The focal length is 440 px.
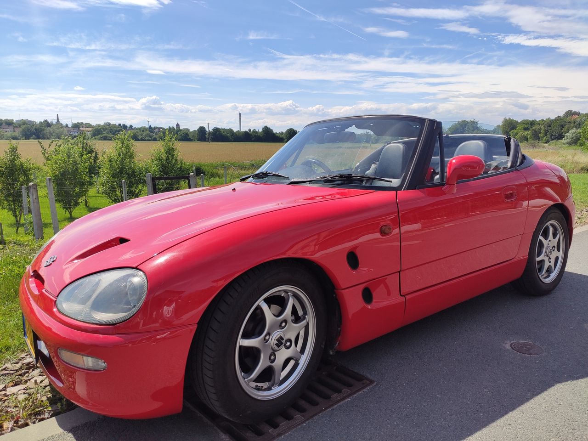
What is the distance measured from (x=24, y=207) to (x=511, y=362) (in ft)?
42.1

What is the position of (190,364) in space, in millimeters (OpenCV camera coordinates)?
(-461, 644, 1979)

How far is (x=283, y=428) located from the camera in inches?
84.7

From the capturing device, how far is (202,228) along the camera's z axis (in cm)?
212

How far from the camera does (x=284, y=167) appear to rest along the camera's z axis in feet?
11.3

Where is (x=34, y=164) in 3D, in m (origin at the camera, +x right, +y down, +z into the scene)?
(-13.02, -2.80, 22.19)

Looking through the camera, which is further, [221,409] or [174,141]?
[174,141]

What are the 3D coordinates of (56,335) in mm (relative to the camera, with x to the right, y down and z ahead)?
(-1003, 486, 1868)

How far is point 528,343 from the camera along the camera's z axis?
10.2 feet

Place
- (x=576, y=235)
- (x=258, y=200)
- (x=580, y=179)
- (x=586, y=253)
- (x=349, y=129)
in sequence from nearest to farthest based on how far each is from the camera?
1. (x=258, y=200)
2. (x=349, y=129)
3. (x=586, y=253)
4. (x=576, y=235)
5. (x=580, y=179)

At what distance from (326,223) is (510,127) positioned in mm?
3045

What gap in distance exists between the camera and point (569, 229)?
4.16 meters

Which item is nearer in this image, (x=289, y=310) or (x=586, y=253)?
(x=289, y=310)

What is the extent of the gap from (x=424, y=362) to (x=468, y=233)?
0.91 metres

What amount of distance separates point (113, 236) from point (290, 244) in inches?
36.0

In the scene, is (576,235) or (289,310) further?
(576,235)

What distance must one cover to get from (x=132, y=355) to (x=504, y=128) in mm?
3998

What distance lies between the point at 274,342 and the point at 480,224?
1742 mm

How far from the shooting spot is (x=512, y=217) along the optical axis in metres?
3.40

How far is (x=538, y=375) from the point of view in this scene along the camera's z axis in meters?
2.67

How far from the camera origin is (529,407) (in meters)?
2.33

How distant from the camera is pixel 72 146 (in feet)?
82.7

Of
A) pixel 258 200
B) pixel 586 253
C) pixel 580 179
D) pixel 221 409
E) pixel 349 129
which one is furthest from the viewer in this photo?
pixel 580 179
